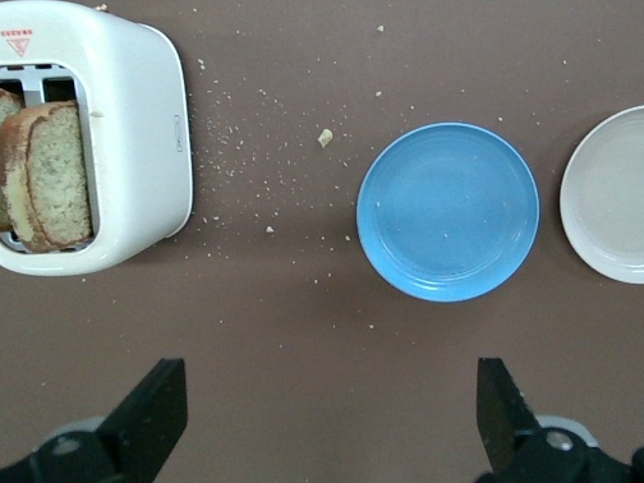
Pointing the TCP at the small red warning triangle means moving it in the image up.
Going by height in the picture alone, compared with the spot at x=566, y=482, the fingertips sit higher.
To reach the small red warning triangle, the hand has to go left.
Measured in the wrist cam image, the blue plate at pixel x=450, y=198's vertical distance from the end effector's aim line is 0.9 cm up.
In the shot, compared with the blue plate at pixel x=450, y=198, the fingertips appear lower.
